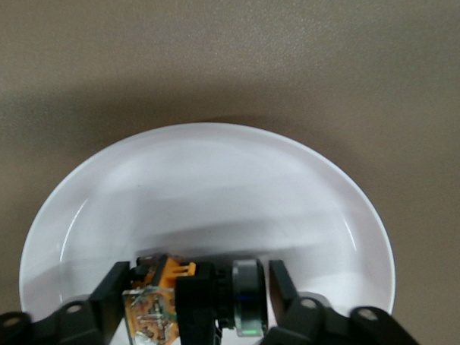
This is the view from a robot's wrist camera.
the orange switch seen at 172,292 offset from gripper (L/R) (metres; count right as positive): -0.011
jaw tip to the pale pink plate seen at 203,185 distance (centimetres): 5.2
